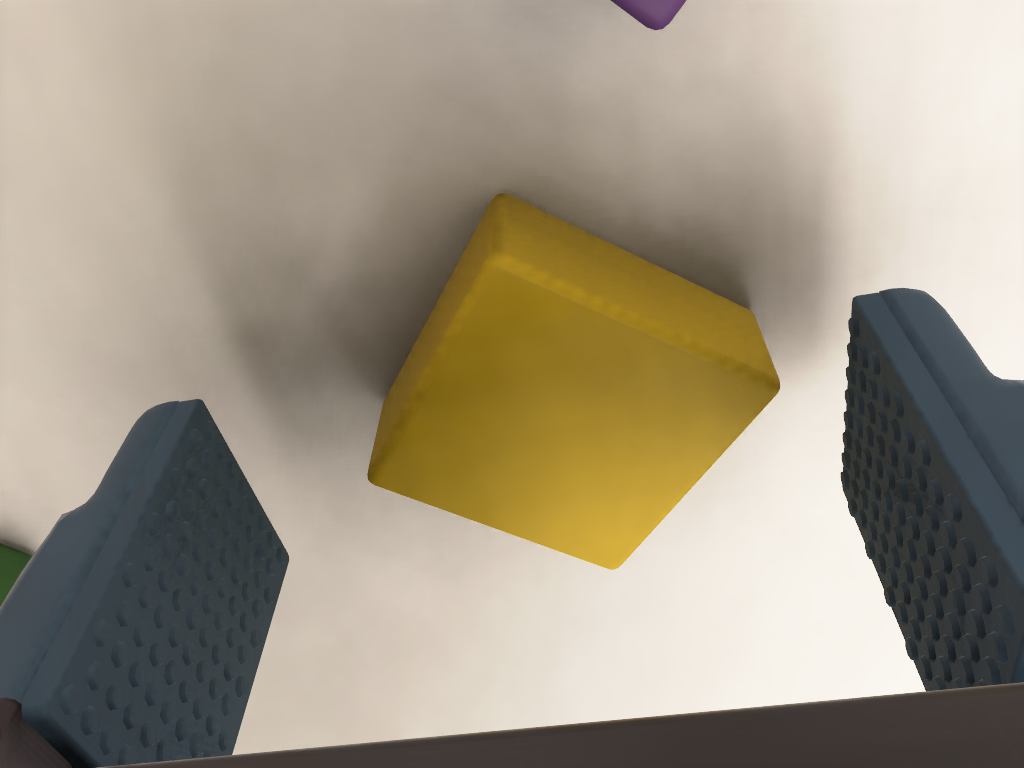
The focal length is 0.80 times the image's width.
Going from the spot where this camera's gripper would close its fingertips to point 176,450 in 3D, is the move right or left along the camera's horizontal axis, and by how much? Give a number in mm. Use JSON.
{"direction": "left", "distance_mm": 51}

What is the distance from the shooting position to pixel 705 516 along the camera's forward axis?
0.573ft

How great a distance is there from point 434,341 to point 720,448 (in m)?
0.049

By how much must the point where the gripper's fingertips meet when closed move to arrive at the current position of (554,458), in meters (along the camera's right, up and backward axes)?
(0.004, -0.003, -0.004)

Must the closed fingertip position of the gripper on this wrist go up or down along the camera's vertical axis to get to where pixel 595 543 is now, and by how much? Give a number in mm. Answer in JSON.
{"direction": "down", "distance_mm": 19}

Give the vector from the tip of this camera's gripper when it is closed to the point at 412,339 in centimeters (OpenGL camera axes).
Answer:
(-2.1, 1.7, -1.7)

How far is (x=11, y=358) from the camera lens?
0.153 m

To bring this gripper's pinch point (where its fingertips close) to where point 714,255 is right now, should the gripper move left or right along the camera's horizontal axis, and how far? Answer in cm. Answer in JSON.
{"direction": "right", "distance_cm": 3.0}

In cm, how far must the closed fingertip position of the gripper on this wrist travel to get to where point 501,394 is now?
1.0

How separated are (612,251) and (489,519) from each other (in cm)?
5.0

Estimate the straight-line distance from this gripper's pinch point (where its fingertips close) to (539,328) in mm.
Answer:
21

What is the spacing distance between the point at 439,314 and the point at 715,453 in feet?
0.163

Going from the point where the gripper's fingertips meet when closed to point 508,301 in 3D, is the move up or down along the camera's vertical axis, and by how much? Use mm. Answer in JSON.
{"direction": "up", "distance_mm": 21}

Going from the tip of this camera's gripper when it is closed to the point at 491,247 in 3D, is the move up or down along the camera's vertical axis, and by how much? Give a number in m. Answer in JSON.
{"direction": "up", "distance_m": 0.028}

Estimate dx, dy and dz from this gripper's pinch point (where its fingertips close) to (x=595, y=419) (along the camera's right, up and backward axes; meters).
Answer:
(0.010, 0.004, 0.001)

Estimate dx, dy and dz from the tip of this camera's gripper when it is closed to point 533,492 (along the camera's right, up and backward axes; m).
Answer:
(0.000, -0.009, -0.009)

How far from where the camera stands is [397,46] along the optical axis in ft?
0.384

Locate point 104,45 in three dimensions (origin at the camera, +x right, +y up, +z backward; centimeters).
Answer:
(-5.8, 4.8, -11.8)

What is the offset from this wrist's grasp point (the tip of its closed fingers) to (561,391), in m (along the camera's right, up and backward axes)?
(0.004, 0.008, 0.004)

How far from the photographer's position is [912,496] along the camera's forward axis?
98 millimetres
